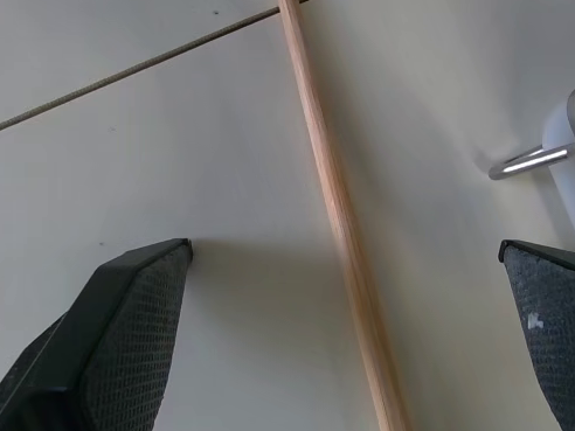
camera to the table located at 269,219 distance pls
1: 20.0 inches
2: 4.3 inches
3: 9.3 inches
2
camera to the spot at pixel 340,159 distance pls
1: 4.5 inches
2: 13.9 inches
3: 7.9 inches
1
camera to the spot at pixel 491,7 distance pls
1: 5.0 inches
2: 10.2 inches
1
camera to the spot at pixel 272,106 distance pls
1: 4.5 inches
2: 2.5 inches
1
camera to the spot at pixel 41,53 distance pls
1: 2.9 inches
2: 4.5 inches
2
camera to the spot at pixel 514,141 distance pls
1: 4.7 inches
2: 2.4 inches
1
